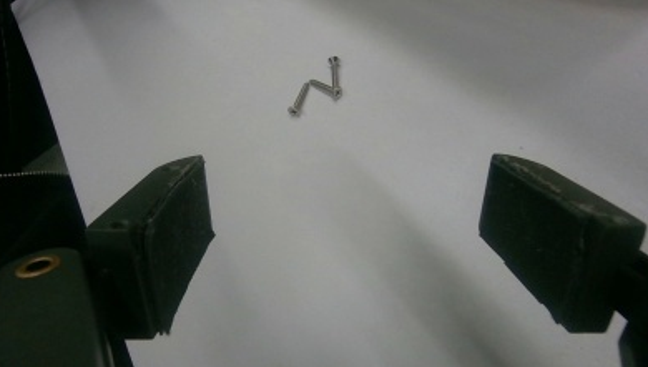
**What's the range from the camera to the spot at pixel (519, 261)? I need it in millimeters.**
Approximately 87 mm.

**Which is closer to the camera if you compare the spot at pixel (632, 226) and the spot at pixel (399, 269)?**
The spot at pixel (632, 226).

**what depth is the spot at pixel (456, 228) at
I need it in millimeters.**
Approximately 144 mm.

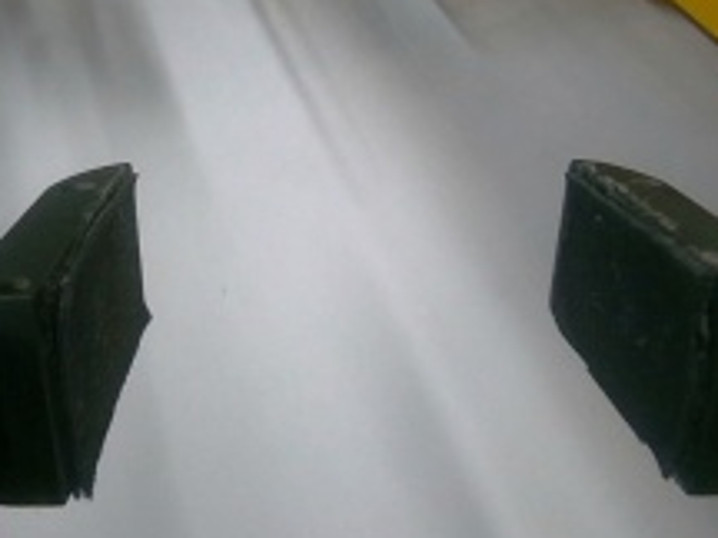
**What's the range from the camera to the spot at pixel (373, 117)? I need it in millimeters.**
Approximately 231 mm.

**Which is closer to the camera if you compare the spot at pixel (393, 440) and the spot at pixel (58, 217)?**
The spot at pixel (58, 217).

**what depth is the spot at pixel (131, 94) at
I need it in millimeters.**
Approximately 252 mm.

